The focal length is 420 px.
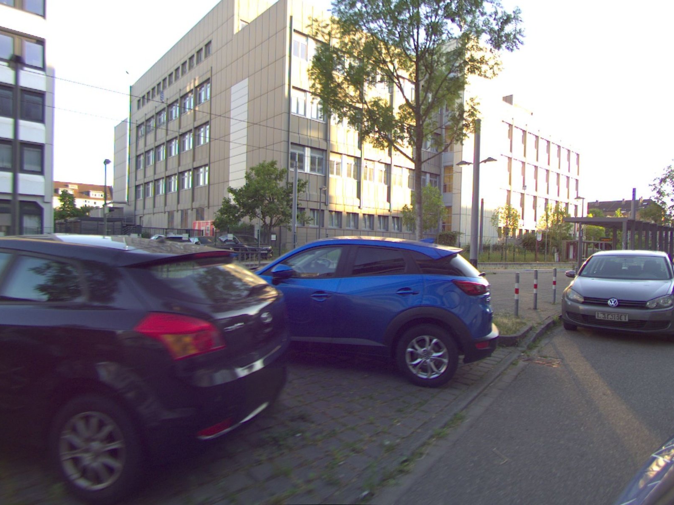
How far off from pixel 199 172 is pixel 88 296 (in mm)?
49077

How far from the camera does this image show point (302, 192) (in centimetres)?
3608

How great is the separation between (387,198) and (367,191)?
9.94 feet

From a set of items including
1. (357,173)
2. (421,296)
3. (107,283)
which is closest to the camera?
(107,283)

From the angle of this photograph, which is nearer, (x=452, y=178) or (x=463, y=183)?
(x=463, y=183)

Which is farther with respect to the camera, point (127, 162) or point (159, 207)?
point (127, 162)

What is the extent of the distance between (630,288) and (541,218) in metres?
54.3

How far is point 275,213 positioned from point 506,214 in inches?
1125

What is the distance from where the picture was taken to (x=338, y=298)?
4640 millimetres

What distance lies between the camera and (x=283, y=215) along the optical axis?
101 feet

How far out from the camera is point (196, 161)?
4801 centimetres

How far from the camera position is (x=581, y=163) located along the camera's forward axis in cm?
7841

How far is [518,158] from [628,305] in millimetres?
61541

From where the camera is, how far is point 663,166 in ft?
86.3

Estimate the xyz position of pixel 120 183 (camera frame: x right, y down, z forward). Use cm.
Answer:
(-3812, -1166, 7291)

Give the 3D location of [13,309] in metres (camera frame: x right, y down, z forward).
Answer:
(-1.95, 0.33, 2.50)

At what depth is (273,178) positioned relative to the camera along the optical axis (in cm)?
3214

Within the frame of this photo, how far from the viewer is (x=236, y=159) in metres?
41.2

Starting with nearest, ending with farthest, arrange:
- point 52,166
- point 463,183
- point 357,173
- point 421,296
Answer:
point 421,296 → point 52,166 → point 357,173 → point 463,183

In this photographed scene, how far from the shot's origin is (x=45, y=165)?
26.0 metres

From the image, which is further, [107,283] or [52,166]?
[52,166]

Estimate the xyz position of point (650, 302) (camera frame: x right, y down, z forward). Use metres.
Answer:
(4.91, 0.75, 6.65)

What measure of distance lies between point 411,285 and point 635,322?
4670 mm
